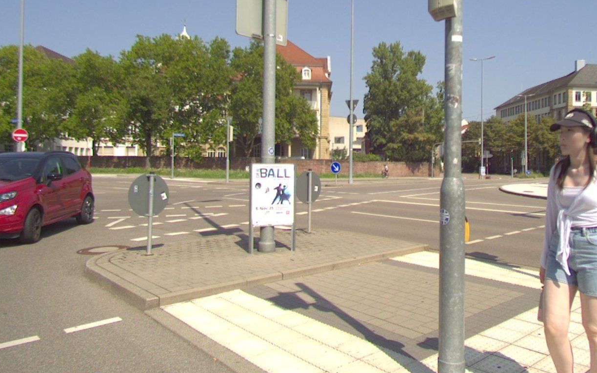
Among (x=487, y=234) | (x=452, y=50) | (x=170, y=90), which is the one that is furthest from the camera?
(x=170, y=90)

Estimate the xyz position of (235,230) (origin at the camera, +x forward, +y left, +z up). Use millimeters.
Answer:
(10640, 1320, -894)

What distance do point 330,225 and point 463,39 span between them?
27.6 feet

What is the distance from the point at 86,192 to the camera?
11528mm

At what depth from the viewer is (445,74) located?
290 centimetres

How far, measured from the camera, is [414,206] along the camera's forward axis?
15.1 m

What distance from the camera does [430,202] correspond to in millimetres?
16683

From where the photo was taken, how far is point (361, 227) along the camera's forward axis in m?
10.8

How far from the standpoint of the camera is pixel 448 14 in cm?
284

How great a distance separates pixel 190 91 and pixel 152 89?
1531cm

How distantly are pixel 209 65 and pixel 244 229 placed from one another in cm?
5913

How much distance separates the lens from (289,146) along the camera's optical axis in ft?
227

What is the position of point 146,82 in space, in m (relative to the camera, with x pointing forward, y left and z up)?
(54.65, 16.61, 11.22)

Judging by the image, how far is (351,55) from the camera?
26.4 metres

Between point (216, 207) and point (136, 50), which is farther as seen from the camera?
point (136, 50)

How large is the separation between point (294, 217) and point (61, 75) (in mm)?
69529

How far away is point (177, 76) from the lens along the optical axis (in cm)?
6423

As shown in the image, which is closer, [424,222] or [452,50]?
[452,50]

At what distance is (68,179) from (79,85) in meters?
68.6

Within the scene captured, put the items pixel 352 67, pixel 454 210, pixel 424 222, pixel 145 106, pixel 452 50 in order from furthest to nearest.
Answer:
pixel 145 106 → pixel 352 67 → pixel 454 210 → pixel 424 222 → pixel 452 50

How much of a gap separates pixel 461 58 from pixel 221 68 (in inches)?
2559

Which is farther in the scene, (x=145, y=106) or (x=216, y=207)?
(x=145, y=106)

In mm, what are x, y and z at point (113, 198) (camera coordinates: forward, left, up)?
(19900, 7166, -432)
